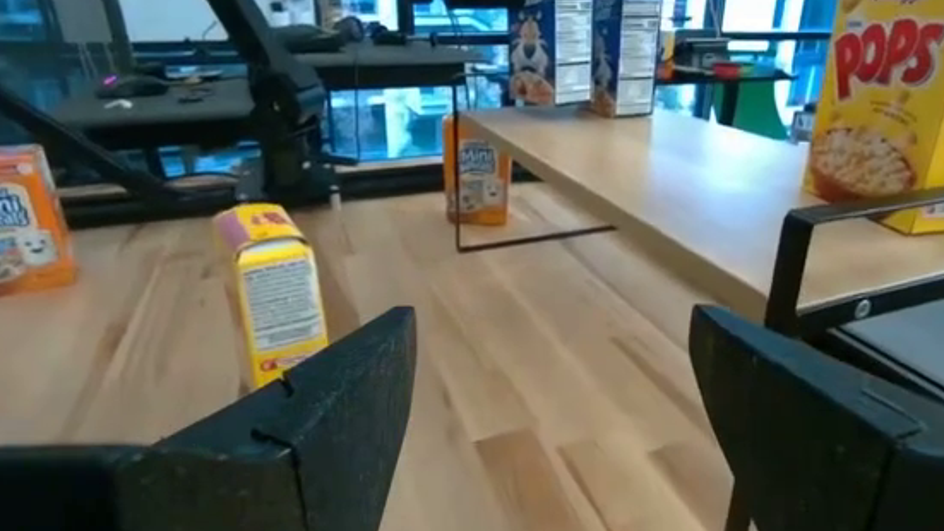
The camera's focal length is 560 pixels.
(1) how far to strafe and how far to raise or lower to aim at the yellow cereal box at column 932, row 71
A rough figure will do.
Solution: 16 centimetres right, then 4 centimetres up
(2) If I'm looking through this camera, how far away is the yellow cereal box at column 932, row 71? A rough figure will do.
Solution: 23 centimetres
